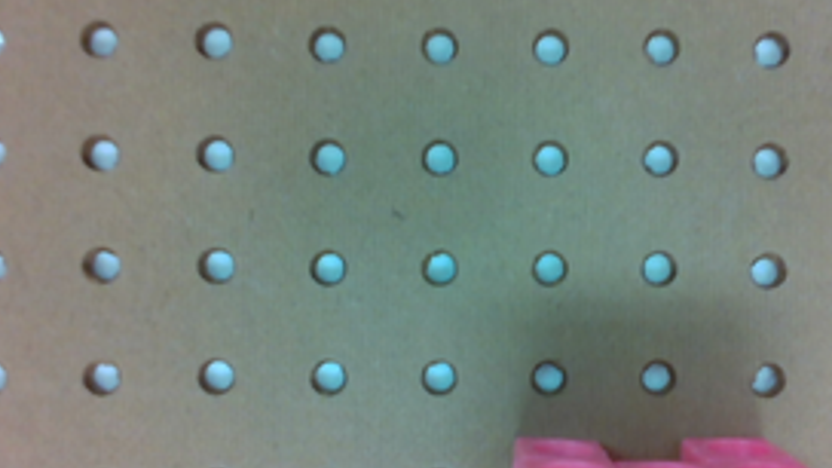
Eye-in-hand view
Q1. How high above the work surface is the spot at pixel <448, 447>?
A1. 0.000 metres

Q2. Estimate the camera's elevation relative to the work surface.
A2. 0.215 metres

